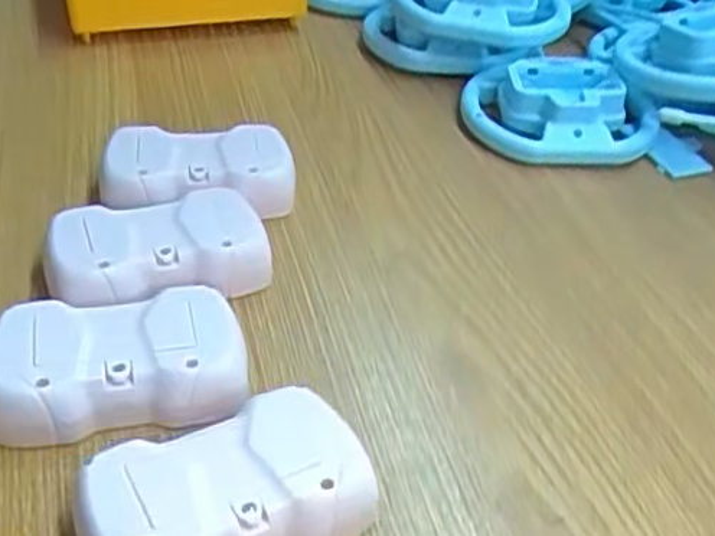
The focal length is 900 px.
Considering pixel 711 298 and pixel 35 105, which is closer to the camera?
pixel 711 298

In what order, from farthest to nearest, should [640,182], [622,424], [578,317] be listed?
[640,182]
[578,317]
[622,424]

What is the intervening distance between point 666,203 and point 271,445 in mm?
287

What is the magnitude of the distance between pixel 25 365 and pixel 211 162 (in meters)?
0.150

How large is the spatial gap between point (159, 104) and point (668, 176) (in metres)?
0.352

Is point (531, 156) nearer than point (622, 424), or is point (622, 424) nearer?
point (622, 424)

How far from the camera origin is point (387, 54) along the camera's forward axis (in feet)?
1.986

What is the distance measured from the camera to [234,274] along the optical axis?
36.5 cm

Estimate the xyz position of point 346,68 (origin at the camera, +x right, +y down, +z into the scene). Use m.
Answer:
(-0.007, -0.133, 0.602)

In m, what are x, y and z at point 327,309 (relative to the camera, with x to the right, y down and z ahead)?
(-0.012, 0.017, 0.365)

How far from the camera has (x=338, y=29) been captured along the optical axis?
655 millimetres

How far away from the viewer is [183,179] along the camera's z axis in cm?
40.0

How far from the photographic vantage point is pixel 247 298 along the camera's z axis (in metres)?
0.372

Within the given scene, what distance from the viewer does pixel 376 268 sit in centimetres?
39.4

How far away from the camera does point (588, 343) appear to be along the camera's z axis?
14.60 inches

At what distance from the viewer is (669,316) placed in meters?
0.392

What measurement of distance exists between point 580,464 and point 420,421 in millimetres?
57

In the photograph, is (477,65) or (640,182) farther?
(477,65)

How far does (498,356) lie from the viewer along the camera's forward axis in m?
0.352

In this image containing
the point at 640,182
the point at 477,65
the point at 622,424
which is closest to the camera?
the point at 622,424

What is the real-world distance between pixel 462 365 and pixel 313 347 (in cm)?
5.8

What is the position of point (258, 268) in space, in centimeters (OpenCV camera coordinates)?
(-4.1, 0.0, 37.4)

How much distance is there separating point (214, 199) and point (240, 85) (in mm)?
280
